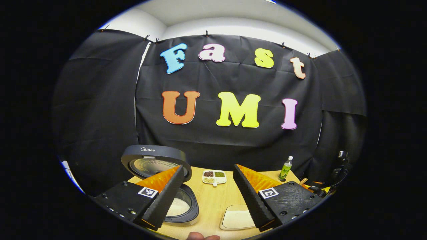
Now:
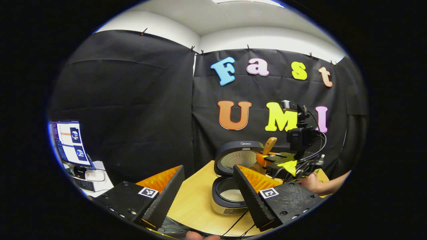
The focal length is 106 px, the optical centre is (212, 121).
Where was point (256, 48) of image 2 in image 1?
[216, 34]
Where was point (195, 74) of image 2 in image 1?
[143, 64]
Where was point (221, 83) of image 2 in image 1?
[168, 71]
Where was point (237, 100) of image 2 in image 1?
[183, 90]
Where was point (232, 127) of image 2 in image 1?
[177, 121]
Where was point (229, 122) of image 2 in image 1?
[174, 115]
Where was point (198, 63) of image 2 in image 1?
[150, 52]
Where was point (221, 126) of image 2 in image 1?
[165, 120]
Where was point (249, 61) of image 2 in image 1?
[204, 47]
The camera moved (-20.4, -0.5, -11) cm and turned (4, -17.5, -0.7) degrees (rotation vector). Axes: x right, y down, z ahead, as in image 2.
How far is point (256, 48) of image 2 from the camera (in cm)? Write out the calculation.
Same point in image 1: (216, 34)
Lens distortion: too large to triangulate
Depth ≈ 79.3 cm
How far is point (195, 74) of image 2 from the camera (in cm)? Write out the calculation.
Same point in image 1: (143, 64)
Lens distortion: too large to triangulate
Depth ≈ 102.1 cm
